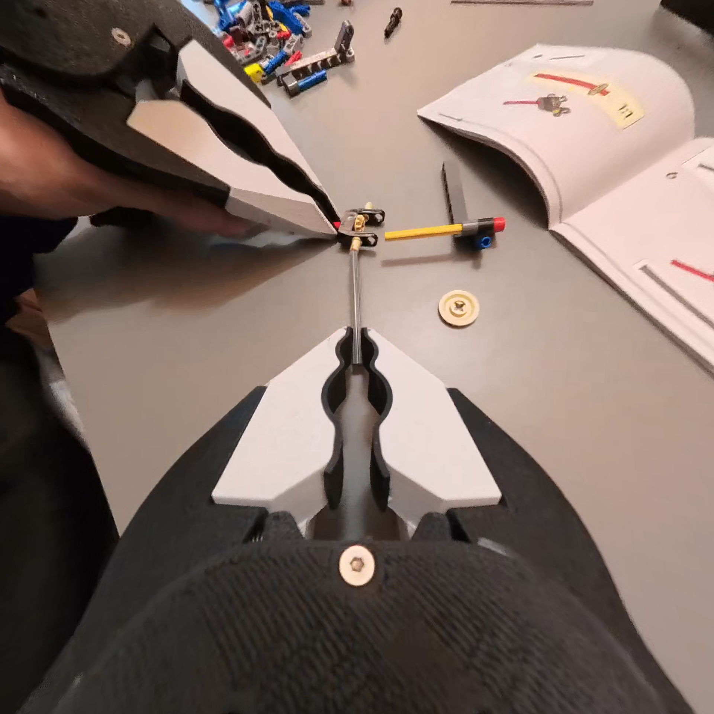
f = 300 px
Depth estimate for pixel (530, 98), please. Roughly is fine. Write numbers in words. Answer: eighteen centimetres
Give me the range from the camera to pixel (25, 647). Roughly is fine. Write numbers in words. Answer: thirteen centimetres
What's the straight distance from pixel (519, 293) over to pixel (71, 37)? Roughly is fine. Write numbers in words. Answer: twenty-one centimetres
